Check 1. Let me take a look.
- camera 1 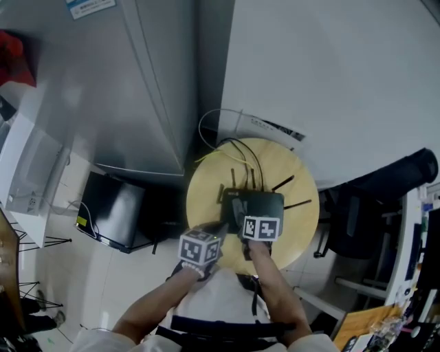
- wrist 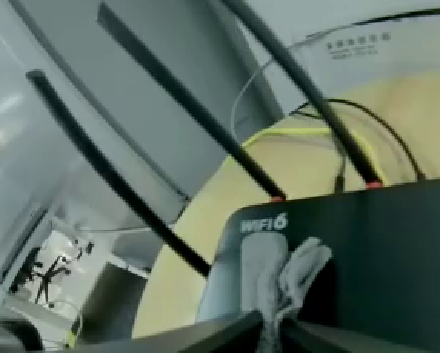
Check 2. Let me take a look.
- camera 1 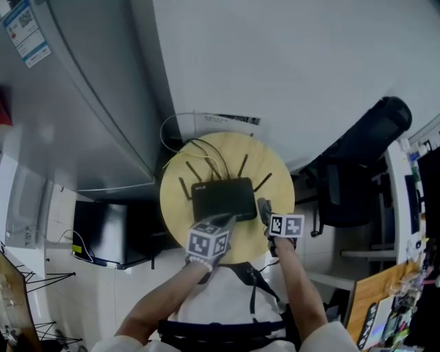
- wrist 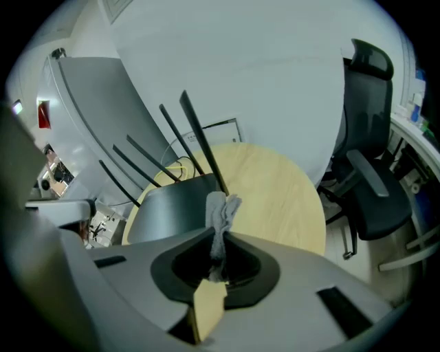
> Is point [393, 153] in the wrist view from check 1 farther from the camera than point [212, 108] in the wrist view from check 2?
No
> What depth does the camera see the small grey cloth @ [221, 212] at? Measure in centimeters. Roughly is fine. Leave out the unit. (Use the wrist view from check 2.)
11
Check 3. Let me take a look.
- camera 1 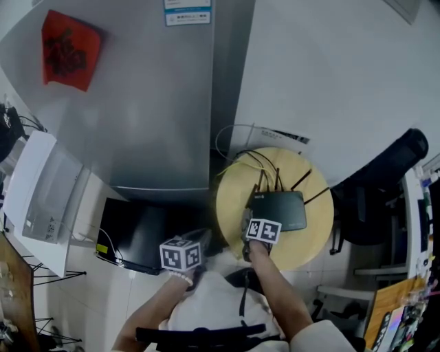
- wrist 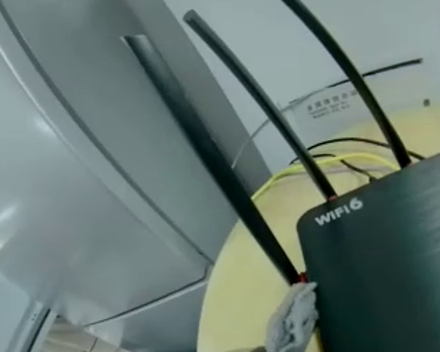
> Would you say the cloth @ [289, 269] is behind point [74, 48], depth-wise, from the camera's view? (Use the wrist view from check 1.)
No
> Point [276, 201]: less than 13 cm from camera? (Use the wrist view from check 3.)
No
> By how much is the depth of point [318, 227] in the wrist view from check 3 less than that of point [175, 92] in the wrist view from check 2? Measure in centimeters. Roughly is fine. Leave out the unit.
22
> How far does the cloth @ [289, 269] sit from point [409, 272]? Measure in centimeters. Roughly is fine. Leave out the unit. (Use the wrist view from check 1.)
6
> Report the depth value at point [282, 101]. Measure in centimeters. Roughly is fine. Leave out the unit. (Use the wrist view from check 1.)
48
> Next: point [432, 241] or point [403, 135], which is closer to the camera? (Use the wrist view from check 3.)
point [432, 241]
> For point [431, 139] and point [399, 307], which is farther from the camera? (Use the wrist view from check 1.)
point [431, 139]
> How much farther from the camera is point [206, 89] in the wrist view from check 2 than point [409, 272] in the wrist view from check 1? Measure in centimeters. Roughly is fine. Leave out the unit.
25
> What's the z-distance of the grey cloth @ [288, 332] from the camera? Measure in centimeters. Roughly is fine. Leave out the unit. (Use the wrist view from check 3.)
8
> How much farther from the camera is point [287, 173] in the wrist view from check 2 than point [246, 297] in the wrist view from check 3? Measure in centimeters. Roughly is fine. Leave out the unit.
5
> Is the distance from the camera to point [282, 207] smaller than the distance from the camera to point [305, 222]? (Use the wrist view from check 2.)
No
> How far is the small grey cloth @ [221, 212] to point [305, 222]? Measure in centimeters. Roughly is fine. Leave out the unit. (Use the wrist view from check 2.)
16
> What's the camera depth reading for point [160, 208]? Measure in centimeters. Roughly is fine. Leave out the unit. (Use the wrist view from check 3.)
33
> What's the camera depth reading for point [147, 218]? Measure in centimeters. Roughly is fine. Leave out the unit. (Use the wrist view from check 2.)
22
